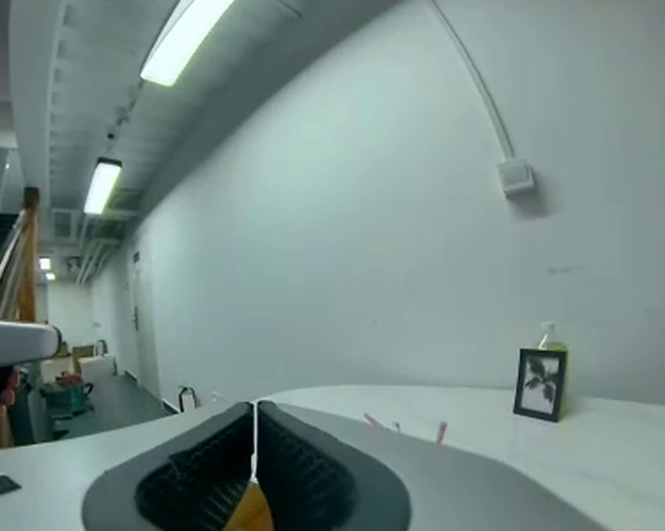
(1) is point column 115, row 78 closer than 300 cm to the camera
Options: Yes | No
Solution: Yes
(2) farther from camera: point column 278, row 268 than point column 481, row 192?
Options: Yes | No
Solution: Yes
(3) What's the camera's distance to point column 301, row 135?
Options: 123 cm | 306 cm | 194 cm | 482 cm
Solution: 123 cm
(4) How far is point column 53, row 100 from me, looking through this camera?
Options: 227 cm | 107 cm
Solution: 107 cm
